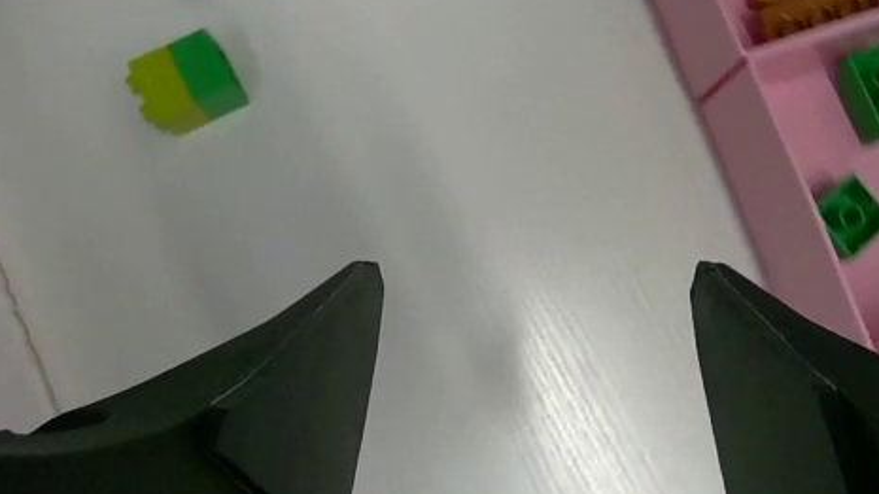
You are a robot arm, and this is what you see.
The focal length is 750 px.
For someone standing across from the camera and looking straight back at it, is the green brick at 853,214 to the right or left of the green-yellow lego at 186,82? Left
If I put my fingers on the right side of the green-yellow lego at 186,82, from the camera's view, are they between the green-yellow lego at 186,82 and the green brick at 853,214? Yes
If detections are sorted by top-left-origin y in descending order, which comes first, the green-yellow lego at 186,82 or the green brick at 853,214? The green brick
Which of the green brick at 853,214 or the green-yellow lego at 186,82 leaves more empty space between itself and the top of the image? The green brick
